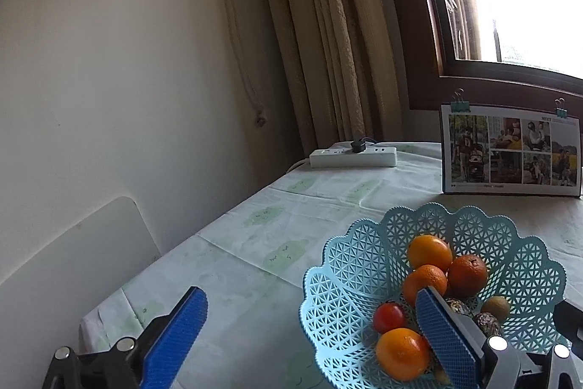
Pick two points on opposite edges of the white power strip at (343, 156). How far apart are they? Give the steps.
Actual size ≈ 18.6 cm
Edges: (309, 157), (396, 156)
Size in the image = √((396 - 309)² + (157 - 156)²) = 87 px
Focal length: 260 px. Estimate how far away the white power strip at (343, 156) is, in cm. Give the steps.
Distance from the camera = focal length · actual size / size in the image = 260 · 18.6 / 87 = 55.6 cm
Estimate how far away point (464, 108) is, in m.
0.330
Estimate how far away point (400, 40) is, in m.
0.684
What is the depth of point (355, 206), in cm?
38.8
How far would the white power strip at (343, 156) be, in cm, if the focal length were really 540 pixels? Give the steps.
Distance from the camera = focal length · actual size / size in the image = 540 · 18.6 / 87 = 115.4 cm
